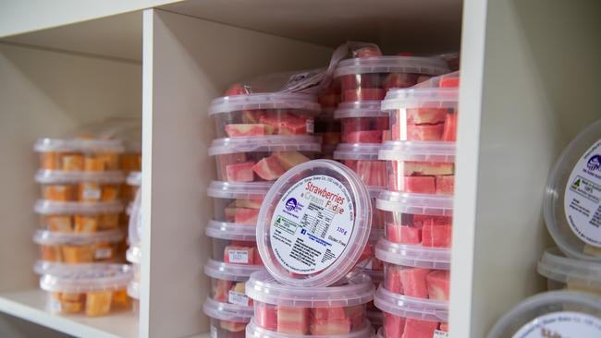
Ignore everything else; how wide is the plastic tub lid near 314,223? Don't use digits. twelve centimetres
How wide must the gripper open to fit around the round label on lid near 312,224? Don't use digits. nine centimetres
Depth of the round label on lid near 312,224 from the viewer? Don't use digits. eighty-six centimetres
